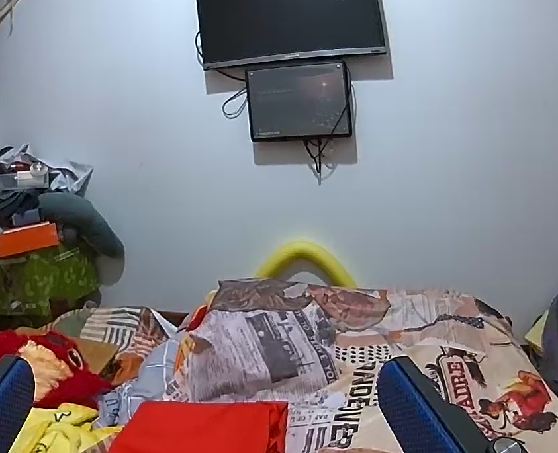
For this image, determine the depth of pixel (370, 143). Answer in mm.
1562
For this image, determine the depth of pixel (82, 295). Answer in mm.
1735
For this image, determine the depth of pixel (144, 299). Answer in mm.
1918
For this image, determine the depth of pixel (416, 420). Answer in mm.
103
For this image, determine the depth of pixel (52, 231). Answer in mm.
1475
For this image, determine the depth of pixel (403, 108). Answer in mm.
1507
